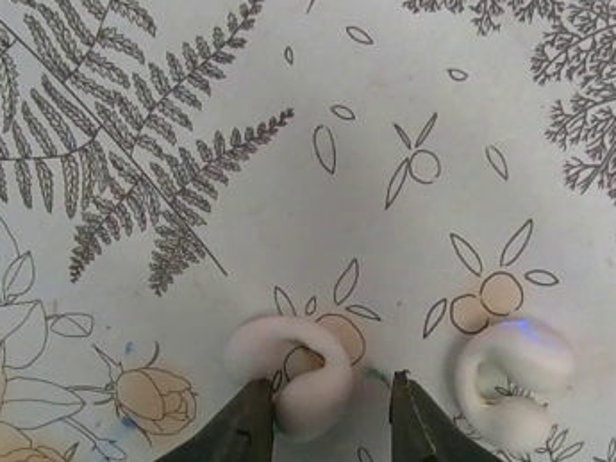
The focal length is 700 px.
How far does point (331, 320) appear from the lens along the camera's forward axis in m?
0.152

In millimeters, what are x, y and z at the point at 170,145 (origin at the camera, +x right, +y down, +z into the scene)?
(-29, -18, 153)

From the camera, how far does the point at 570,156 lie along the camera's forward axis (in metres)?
0.143

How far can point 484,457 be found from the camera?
96 millimetres

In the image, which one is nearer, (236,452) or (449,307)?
(236,452)

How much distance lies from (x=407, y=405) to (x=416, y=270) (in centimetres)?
3.6

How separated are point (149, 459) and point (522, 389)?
86 millimetres

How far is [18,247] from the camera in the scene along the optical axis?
15.9 cm

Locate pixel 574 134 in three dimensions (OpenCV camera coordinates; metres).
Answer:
(0.054, -0.019, 0.143)

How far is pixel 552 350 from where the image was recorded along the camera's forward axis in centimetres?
14.1

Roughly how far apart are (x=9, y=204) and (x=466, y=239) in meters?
0.100

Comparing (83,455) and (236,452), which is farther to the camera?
(83,455)

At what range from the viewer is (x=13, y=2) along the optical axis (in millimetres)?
154

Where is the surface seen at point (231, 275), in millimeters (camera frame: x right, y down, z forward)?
(-17, 10, 154)

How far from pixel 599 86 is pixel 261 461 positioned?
9.8 cm

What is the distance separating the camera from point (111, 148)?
0.154m

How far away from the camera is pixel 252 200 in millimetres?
152

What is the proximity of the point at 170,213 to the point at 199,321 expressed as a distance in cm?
2.5

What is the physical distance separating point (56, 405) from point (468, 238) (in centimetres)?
10.1

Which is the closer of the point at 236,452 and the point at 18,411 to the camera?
the point at 236,452

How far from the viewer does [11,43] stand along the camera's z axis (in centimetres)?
15.5
